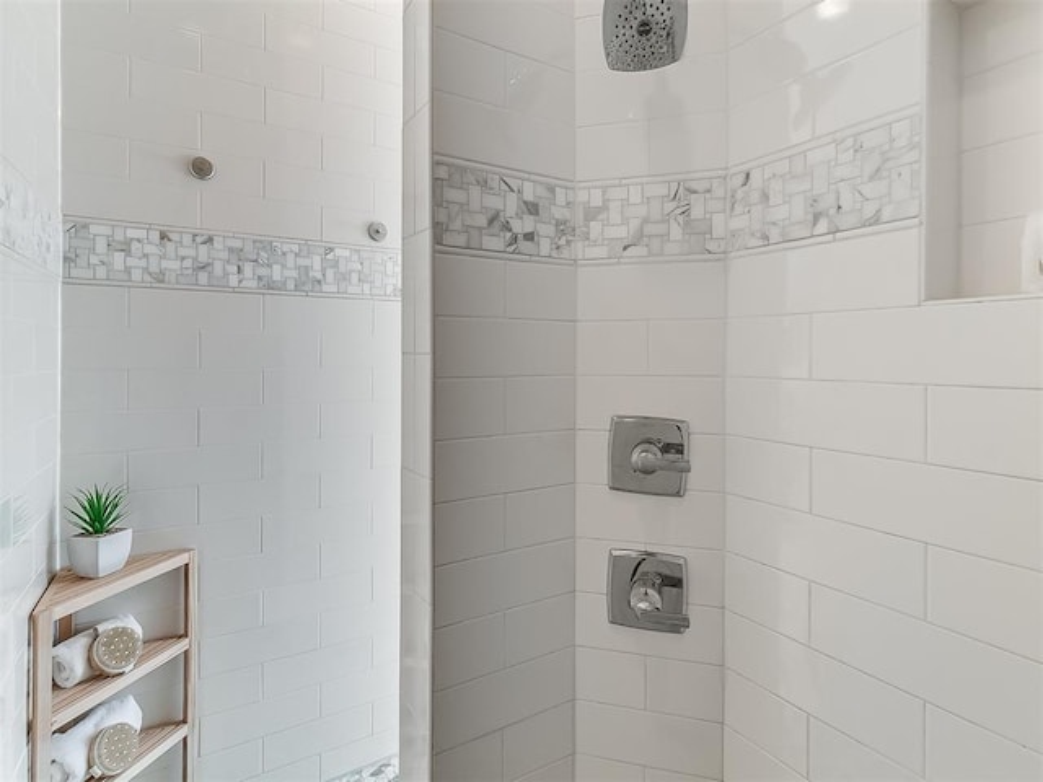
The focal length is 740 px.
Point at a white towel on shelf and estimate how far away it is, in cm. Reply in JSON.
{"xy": [80, 650], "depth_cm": 130.8}
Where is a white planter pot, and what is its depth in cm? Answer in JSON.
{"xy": [100, 553], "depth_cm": 133.1}
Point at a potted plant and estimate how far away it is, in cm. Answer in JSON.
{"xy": [98, 531], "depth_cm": 135.6}
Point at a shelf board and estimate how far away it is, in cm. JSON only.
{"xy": [108, 585], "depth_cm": 132.6}
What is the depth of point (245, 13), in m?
1.529
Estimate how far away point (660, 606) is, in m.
1.066
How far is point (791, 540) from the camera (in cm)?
97.9
